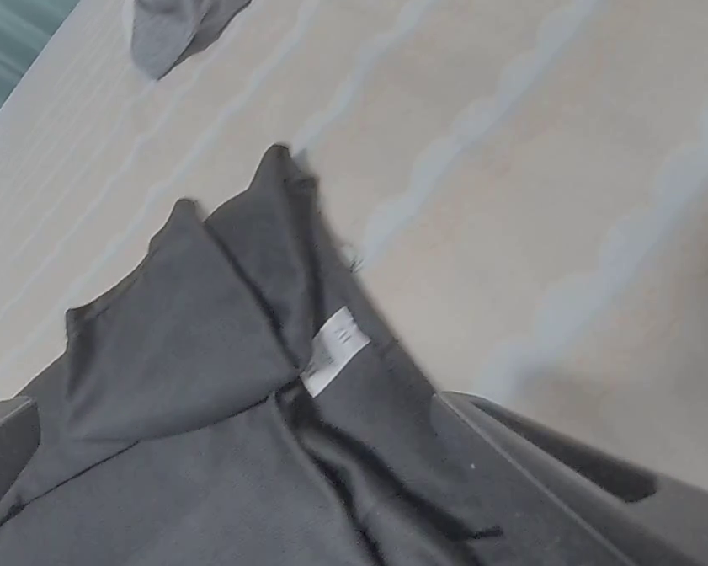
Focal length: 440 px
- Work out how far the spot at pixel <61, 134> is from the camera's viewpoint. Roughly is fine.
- 47 centimeters
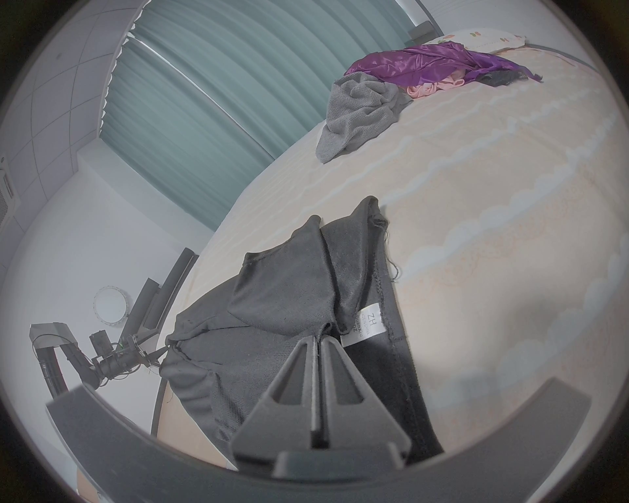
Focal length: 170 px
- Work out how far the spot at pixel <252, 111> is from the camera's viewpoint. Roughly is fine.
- 117 centimeters
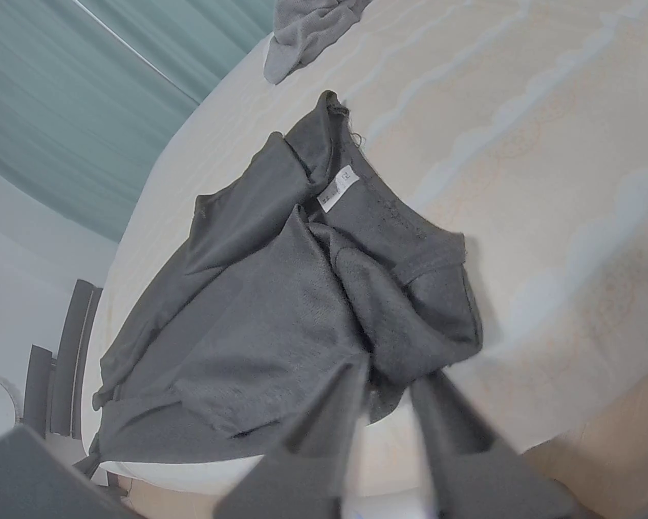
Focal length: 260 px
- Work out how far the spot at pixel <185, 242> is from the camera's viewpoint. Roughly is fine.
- 31 centimeters
